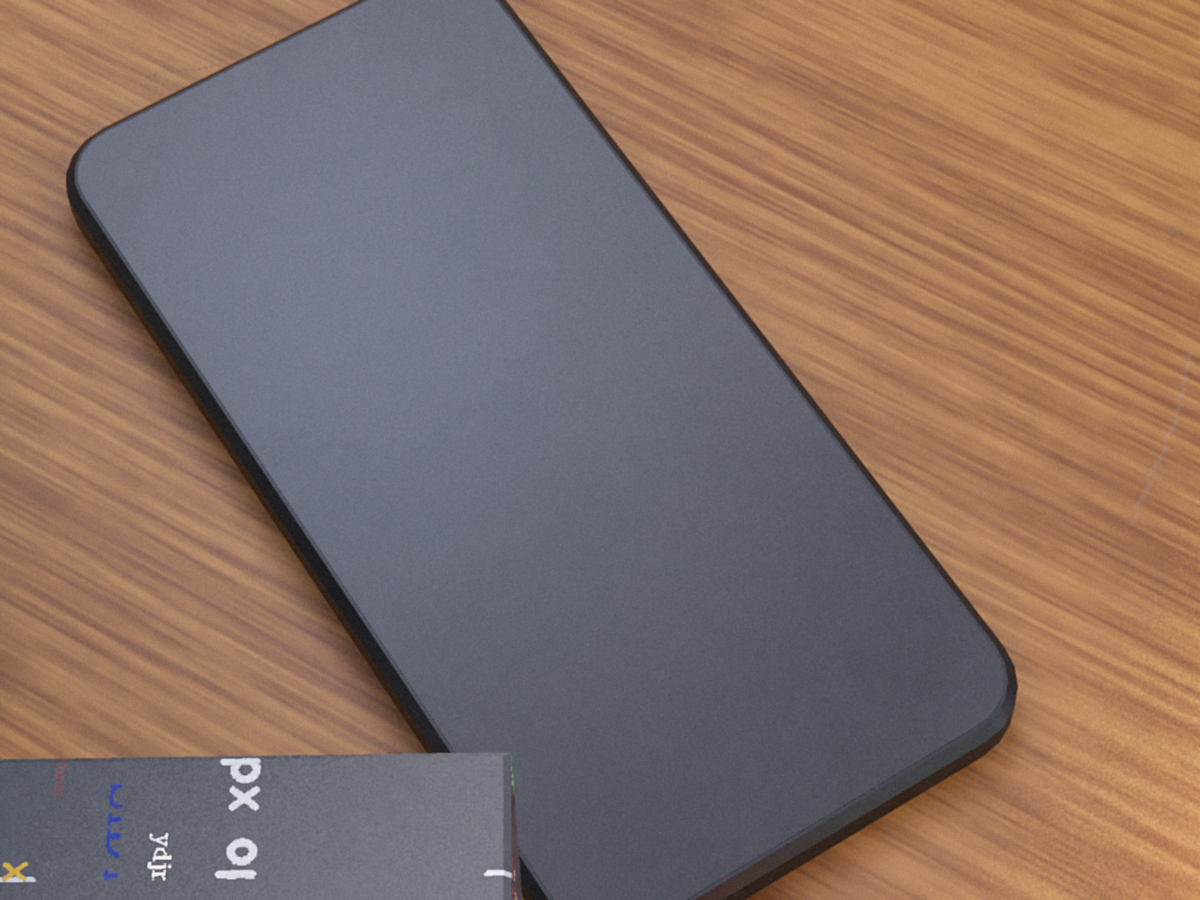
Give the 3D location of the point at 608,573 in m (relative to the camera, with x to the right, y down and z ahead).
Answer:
(0.001, 0.017, 0.458)

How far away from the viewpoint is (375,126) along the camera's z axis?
495 mm

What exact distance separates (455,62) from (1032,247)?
9.1 cm

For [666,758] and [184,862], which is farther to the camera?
[666,758]

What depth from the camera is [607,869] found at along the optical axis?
1.432 feet

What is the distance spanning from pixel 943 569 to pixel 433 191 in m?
0.10

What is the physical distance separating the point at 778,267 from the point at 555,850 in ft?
0.33

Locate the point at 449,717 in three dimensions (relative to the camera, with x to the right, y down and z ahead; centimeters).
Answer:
(-2.0, 3.6, 44.7)

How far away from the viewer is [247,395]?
18.60 inches

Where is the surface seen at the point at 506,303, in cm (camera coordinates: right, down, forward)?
(-1.3, -2.1, 48.0)

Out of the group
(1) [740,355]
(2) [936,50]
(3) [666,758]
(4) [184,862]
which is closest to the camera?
(4) [184,862]

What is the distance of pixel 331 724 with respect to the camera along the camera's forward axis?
1.496 feet

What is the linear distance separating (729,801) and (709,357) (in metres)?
0.07

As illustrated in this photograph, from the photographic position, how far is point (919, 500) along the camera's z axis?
47.3 centimetres

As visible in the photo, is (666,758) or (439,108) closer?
(666,758)

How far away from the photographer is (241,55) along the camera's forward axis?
0.51 metres

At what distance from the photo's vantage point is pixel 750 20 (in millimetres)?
515

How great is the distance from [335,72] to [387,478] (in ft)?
0.23

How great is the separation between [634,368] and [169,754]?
85mm

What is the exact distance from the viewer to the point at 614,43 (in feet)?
1.68

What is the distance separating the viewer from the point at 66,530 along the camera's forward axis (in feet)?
1.55

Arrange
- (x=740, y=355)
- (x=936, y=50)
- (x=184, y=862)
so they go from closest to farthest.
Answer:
(x=184, y=862), (x=740, y=355), (x=936, y=50)
